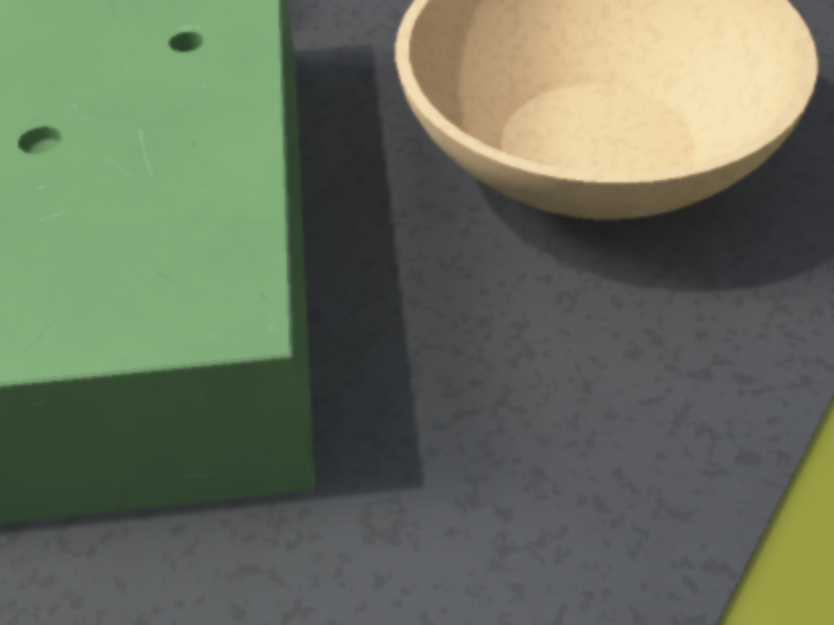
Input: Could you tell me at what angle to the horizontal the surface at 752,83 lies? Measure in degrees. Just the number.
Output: 51
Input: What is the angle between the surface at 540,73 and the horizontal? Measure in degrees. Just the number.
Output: 40
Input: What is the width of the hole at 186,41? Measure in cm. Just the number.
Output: 0.8
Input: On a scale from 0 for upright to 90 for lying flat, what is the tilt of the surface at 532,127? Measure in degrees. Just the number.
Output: 90
